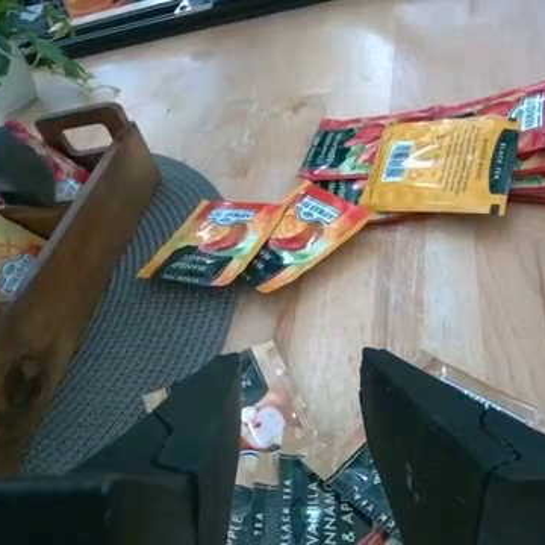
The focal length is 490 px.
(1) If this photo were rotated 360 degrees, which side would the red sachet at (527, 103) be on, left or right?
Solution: right
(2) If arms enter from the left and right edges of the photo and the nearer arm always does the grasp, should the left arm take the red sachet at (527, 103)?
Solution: no
